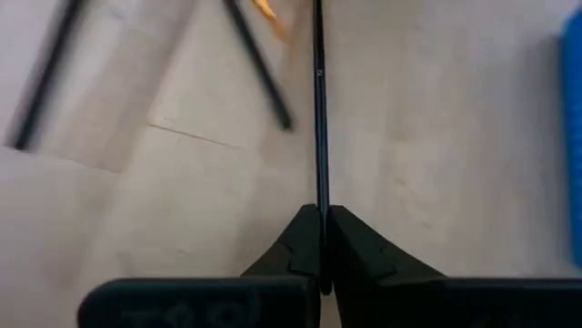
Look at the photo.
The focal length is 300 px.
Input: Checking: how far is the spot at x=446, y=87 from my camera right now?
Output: about 0.136 metres
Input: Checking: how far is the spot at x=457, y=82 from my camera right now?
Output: about 0.138 metres
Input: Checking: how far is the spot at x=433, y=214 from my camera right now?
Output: about 0.116 metres
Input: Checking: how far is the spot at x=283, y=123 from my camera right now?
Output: about 0.121 metres
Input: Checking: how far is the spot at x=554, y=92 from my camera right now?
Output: about 0.142 metres
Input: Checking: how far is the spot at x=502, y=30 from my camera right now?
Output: about 0.152 metres
